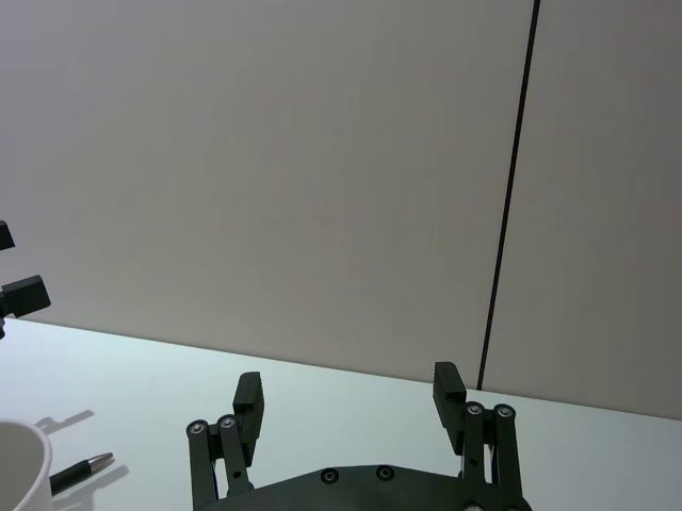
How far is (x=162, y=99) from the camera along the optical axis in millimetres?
383

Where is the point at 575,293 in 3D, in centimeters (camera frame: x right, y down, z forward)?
(19.8, 3.1, 34.5)

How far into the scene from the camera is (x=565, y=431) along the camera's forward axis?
347mm

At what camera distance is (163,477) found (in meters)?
0.311

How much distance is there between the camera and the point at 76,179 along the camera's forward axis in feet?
1.436

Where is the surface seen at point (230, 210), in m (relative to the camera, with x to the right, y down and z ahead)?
(-0.102, -0.044, 0.403)

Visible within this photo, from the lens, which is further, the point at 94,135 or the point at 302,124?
the point at 94,135

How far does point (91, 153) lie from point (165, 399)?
10.10 inches

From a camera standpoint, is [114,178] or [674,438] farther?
[114,178]

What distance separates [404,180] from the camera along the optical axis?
35.1 cm

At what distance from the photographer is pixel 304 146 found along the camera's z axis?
1.192 feet

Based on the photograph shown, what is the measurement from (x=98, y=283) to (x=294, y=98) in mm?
313

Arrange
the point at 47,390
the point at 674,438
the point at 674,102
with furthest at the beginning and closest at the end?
the point at 47,390 > the point at 674,438 > the point at 674,102

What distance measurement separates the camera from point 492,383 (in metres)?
0.392

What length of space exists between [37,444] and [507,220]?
0.334m

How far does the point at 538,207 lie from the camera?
33.1cm

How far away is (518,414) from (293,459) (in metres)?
0.197

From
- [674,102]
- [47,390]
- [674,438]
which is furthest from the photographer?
[47,390]

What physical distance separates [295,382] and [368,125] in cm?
25.0

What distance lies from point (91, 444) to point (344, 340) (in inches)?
9.19

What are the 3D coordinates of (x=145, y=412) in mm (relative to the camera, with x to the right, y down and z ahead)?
(-172, 141, 373)

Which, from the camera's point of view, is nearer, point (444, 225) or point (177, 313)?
point (444, 225)

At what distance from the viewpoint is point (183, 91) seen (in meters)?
0.375
